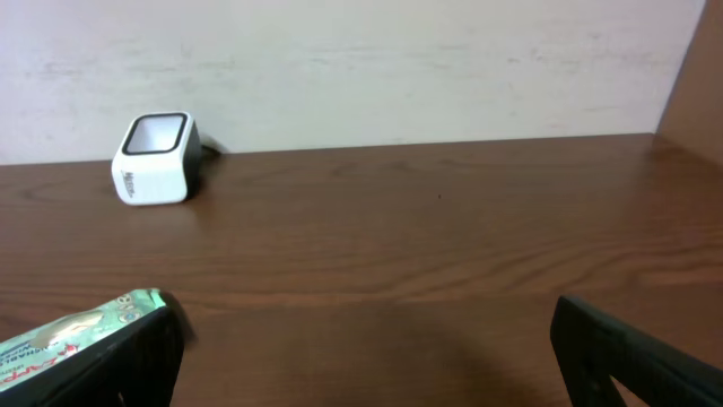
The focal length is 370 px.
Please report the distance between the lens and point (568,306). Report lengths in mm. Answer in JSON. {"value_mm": 89}
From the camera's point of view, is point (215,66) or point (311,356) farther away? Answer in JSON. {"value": "point (215,66)"}
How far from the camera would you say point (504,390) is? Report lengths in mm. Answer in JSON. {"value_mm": 241}
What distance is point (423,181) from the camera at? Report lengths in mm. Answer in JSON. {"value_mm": 487}
